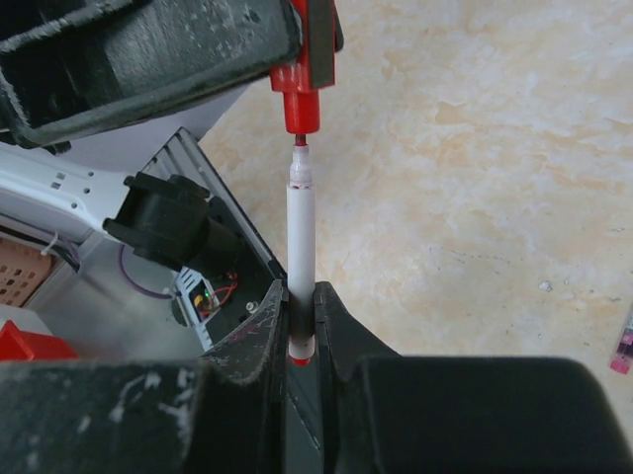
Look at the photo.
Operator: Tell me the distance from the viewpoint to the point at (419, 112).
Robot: about 42.1 centimetres
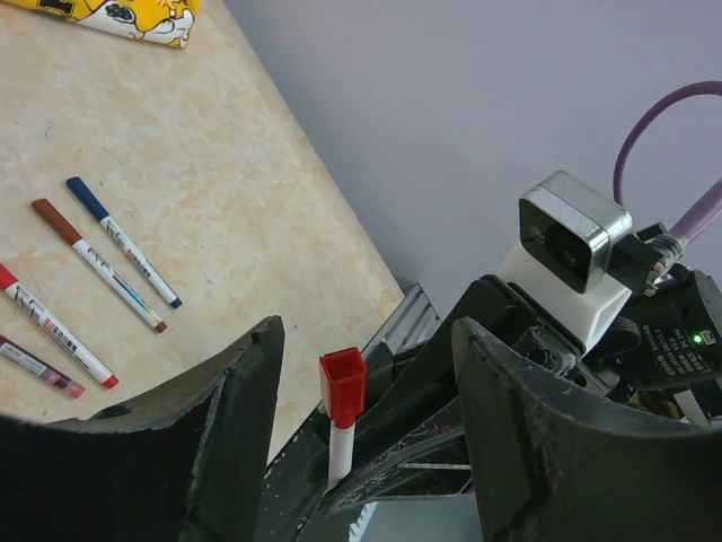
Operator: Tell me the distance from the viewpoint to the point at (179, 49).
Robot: about 57.6 centimetres
